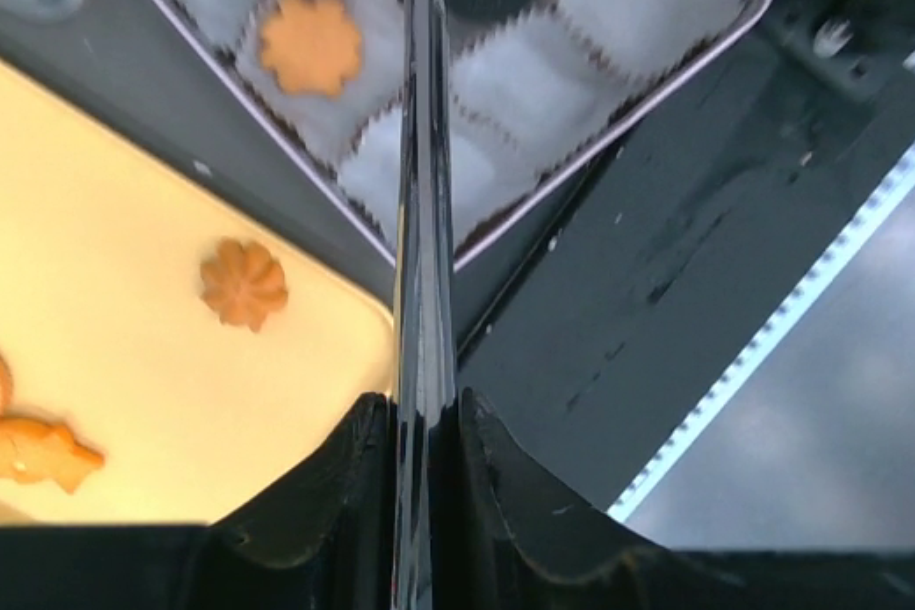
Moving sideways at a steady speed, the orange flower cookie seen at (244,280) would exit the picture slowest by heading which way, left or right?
right
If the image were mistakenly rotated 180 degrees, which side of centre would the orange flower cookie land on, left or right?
right
